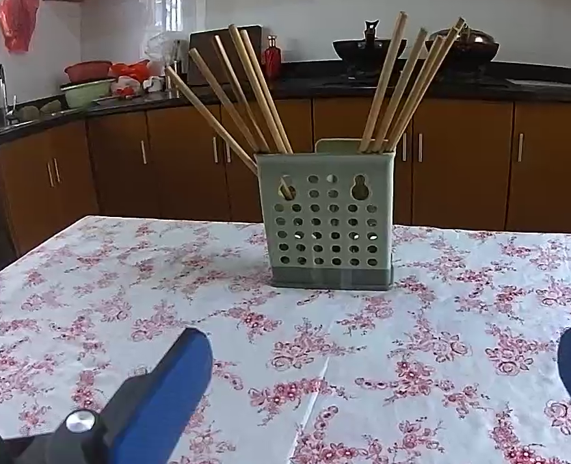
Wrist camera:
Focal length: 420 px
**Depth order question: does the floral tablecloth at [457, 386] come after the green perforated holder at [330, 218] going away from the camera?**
No

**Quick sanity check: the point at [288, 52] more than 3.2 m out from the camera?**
No

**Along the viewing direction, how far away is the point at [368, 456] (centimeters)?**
24 cm

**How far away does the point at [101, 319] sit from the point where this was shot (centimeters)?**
41 cm

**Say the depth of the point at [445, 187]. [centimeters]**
152 cm

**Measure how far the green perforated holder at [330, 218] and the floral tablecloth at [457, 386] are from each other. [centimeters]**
20 cm

